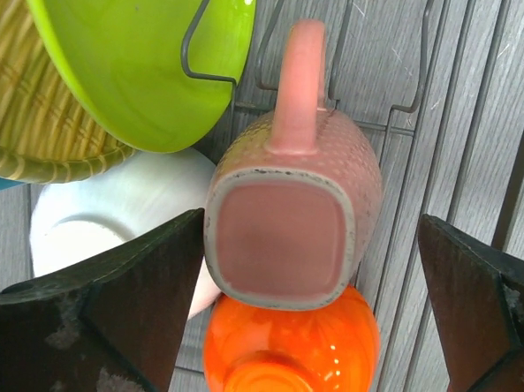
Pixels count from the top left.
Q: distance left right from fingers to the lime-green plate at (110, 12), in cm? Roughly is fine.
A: Should be 6 cm left.
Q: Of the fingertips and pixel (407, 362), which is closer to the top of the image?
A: The fingertips are nearer the top of the image than pixel (407, 362).
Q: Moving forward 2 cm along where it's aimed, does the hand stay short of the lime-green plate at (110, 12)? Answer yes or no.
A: Yes.
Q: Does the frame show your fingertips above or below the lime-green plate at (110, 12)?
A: The fingertips appear below the lime-green plate at (110, 12) in the frame.
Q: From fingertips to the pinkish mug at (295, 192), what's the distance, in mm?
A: My estimate: 33 mm.
